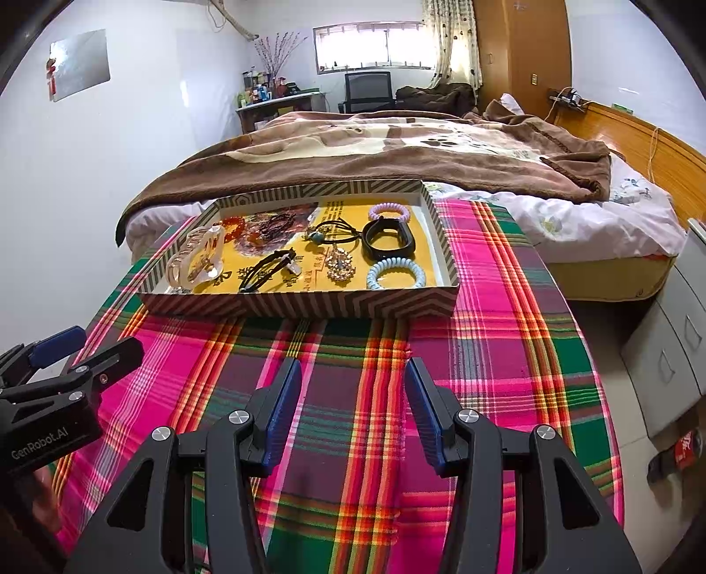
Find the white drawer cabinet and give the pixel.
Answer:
(671, 345)

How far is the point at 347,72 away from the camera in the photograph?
1.940 meters

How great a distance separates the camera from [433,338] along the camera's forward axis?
0.669 ft

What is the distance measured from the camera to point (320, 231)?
323 mm

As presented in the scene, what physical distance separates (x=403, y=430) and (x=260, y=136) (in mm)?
1108

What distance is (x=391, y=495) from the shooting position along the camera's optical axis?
12.4 centimetres

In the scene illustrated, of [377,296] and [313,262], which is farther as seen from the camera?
[313,262]

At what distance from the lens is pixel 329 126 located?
1069mm

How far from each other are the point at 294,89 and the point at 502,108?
6.026 ft

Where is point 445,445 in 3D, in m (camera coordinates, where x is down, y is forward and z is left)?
(0.044, 0.068, -0.028)

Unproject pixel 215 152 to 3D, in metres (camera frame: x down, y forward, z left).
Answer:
(-0.531, 0.814, 0.501)

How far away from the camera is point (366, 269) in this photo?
267 millimetres

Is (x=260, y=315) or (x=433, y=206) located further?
(x=433, y=206)

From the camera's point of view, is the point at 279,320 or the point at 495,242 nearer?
the point at 279,320

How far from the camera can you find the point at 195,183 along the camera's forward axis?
638mm

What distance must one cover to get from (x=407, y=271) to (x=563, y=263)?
1.625 feet

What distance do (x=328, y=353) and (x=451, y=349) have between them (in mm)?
94

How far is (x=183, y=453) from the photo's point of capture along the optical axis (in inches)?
2.41
